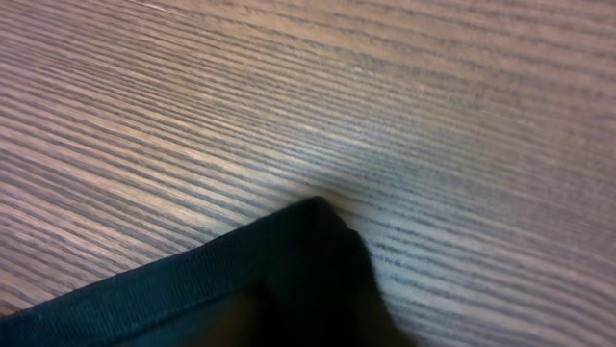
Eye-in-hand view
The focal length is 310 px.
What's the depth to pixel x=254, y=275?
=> It's roughly 9.8 cm from the lens.
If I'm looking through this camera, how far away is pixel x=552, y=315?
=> I'd say 9.6 cm.
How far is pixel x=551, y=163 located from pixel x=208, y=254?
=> About 12.1 cm.
